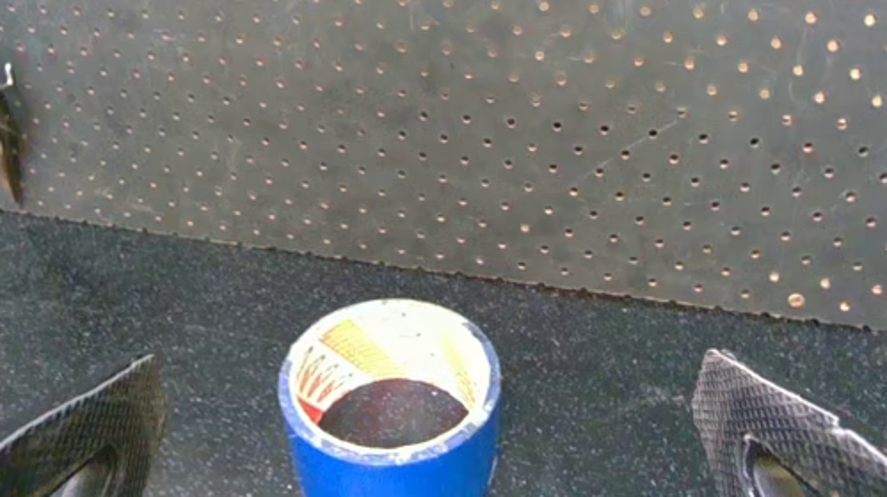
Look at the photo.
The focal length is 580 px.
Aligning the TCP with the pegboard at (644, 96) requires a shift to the right.
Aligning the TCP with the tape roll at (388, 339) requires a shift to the left.
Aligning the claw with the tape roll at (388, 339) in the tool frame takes 23 mm to the left and 124 mm down.
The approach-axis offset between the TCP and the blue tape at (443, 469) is 62 mm.
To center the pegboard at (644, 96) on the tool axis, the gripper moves 111 mm to the right and 34 mm down.
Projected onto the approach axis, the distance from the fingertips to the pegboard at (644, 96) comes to 227 mm.
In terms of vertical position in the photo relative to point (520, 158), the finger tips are further down.
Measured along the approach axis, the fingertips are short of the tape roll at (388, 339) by 135 mm.
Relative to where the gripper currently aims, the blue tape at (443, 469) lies 3 mm to the right and 117 mm down.
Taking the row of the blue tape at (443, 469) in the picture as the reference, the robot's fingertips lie above it.
